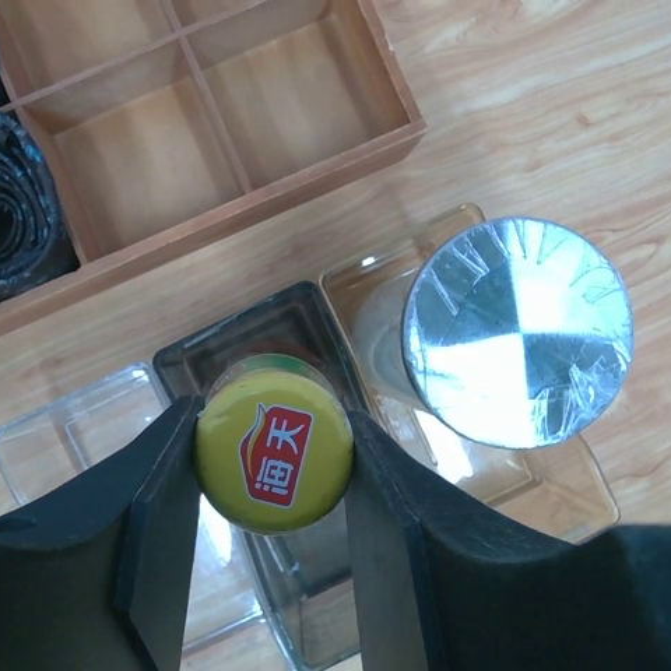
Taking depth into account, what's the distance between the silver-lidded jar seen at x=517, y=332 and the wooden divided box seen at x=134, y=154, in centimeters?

23.2 cm

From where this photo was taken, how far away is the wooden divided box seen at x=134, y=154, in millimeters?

326 mm

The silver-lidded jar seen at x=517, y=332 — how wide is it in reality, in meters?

0.070 m

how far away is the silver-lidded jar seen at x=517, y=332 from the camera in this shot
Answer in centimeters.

17.5 cm

